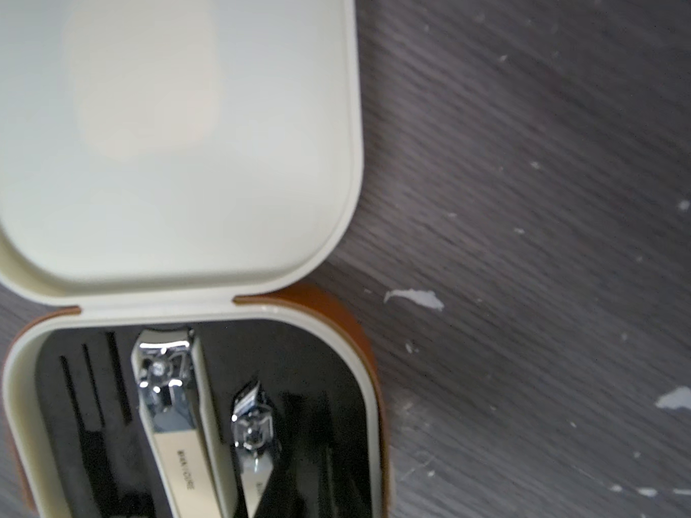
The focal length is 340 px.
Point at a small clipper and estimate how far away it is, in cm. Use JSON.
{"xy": [253, 425], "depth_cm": 9.2}
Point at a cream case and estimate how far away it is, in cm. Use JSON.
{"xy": [148, 95], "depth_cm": 8.7}
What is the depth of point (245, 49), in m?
0.082
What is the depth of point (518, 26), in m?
0.077
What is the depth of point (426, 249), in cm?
9.1
